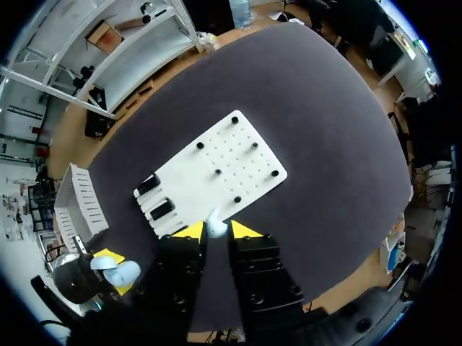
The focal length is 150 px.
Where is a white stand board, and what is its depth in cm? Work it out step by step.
Pixel: (198, 189)
Edges: (182, 149), (231, 216)
Span in the image = √((231 - 182)² + (216 - 149)²) = 83 px
Physical span ≈ 15.8 cm
Depth = focal length × physical span / span in the image = 150 × 15.8 / 83 = 28.6 cm
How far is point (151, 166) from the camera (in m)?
0.316
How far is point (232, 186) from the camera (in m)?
0.273
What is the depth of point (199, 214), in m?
0.282
